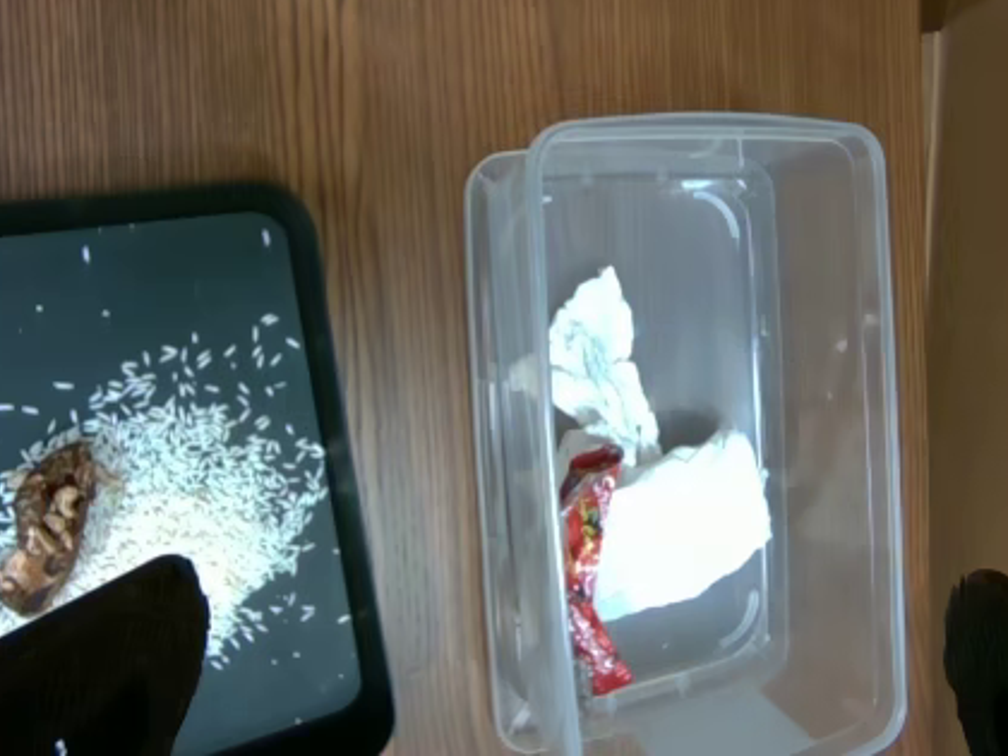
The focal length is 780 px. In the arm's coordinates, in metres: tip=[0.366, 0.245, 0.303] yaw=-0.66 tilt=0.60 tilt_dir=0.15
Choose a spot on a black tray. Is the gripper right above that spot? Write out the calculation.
Black tray: pixel (164, 236)
Where the gripper would land: (304, 374)
Offset right in the image ≈ -0.060 m
Offset up in the image ≈ 0.064 m
Image right, in the arm's axes = (cos(yaw), sin(yaw)) = (cos(-0.66), sin(-0.66)) = (0.790, -0.613)
Image up, in the arm's axes = (-sin(yaw), cos(yaw)) = (0.613, 0.790)
Move = offset right × image right + offset up × image up = -0.060 × (0.790, -0.613) + 0.064 × (0.613, 0.790) = (-0.008, 0.087) m
New position = tip + move = (0.366, 0.245) + (-0.008, 0.087) = (0.358, 0.332) m
Distance to move = √((-0.008)² + 0.087²) = 0.087 m
Lined up (within 0.02 m)? 0.087 ≥ 0.02, so no
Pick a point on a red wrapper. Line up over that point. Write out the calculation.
Red wrapper: pixel (596, 466)
Where the gripper would land: (304, 374)
Offset right in the image ≈ 0.129 m
Offset up in the image ≈ -0.043 m
Image right, in the arm's axes = (cos(yaw), sin(yaw)) = (cos(-0.66), sin(-0.66)) = (0.790, -0.613)
Image up, in the arm's axes = (-sin(yaw), cos(yaw)) = (0.613, 0.790)
Move = offset right × image right + offset up × image up = 0.129 × (0.790, -0.613) + (-0.043) × (0.613, 0.790) = (0.076, -0.113) m
New position = tip + move = (0.366, 0.245) + (0.076, -0.113) = (0.442, 0.132) m
Distance to move = √(0.076² + (-0.113)²) = 0.136 m
Already lined up (within 0.02 m)? 0.136 ≥ 0.02, so no
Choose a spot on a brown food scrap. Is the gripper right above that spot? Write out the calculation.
Brown food scrap: pixel (58, 483)
Where the gripper would land: (304, 374)
Offset right in the image ≈ -0.099 m
Offset up in the image ≈ -0.041 m
Image right, in the arm's axes = (cos(yaw), sin(yaw)) = (cos(-0.66), sin(-0.66)) = (0.790, -0.613)
Image up, in the arm's axes = (-sin(yaw), cos(yaw)) = (0.613, 0.790)
Move = offset right × image right + offset up × image up = -0.099 × (0.790, -0.613) + (-0.041) × (0.613, 0.790) = (-0.103, 0.028) m
New position = tip + move = (0.366, 0.245) + (-0.103, 0.028) = (0.263, 0.273) m
Distance to move = √((-0.103)² + 0.028²) = 0.107 m
Lined up (within 0.02 m)? 0.107 ≥ 0.02, so no
